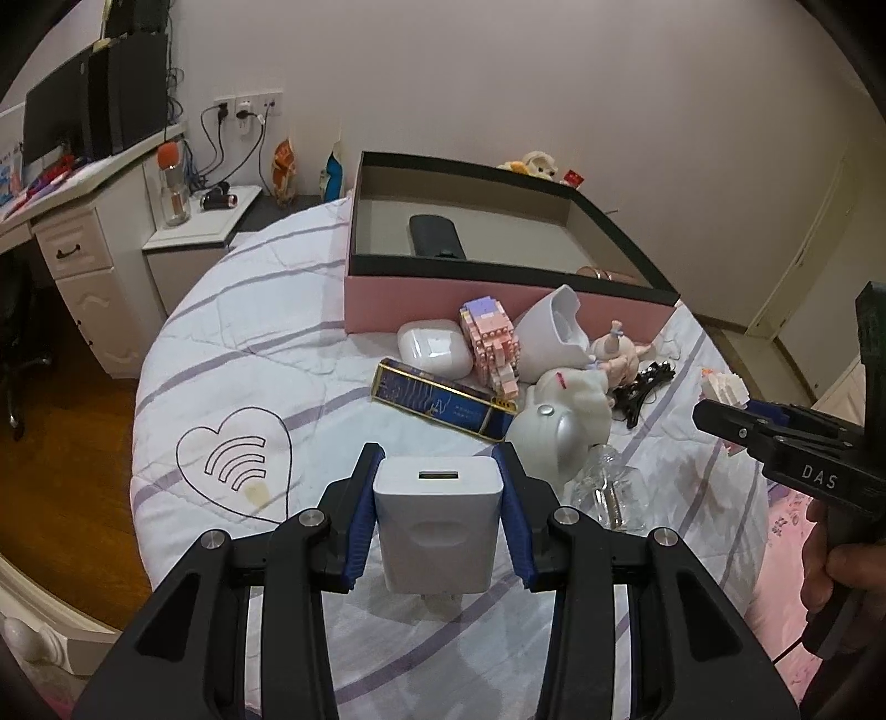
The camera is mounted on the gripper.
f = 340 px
The smooth white charger located at x=437, y=531 or the quilt located at x=309, y=354, farther from camera?
the quilt
The glossy white earbud case located at x=434, y=349 or the outlined heart located at x=235, y=462, farther from camera?
the glossy white earbud case
Estimate the camera's range to the long blue-and-gold carton located at x=443, y=407.
approximately 7.2 in
Please check if the pink brick toy located at x=492, y=346's width goes beyond 0.59 in.
yep
